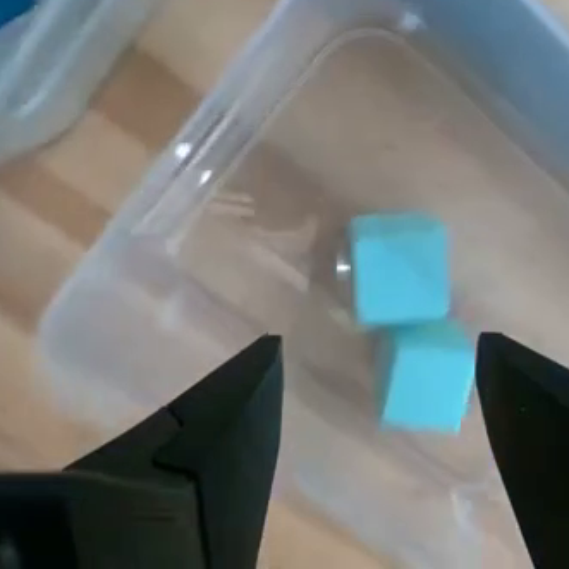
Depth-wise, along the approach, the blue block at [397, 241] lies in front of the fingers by seven centimetres.
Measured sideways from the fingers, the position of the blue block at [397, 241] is one centimetre to the right.
